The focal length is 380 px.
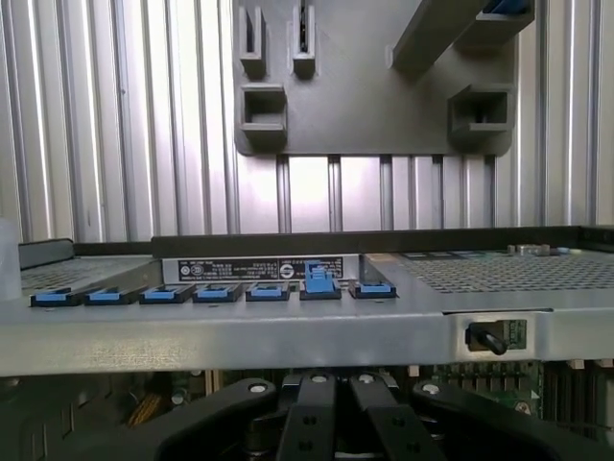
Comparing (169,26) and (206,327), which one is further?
(169,26)

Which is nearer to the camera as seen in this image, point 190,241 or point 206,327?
point 206,327

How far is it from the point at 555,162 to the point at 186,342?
29.6cm

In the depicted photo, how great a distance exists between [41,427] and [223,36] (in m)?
0.260

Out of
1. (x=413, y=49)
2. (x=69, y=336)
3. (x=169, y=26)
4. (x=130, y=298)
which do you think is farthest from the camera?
(x=169, y=26)

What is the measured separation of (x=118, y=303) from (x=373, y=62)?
0.233 m

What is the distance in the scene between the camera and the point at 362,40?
0.889 ft

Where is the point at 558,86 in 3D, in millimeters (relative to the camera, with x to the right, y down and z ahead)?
(189, -111, 282)

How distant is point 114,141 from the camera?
0.927 feet

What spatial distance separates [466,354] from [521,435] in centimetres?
3.9

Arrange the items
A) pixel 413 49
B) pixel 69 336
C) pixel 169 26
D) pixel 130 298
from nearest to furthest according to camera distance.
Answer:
pixel 69 336, pixel 130 298, pixel 413 49, pixel 169 26

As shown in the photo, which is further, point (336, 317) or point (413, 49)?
point (413, 49)

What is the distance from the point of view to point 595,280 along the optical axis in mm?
160

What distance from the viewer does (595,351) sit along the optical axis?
0.120m

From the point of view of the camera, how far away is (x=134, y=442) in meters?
0.081

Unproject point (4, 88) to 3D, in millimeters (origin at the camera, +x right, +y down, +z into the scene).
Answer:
(-225, -108, 279)

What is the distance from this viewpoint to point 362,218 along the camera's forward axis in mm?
287

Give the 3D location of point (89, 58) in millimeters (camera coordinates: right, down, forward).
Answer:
(-162, -131, 278)

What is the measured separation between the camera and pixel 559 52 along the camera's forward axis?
0.279 m

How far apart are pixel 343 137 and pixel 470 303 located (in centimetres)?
18.0

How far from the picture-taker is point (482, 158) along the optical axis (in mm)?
285

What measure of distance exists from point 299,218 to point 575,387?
0.238 m

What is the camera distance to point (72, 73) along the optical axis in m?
0.279
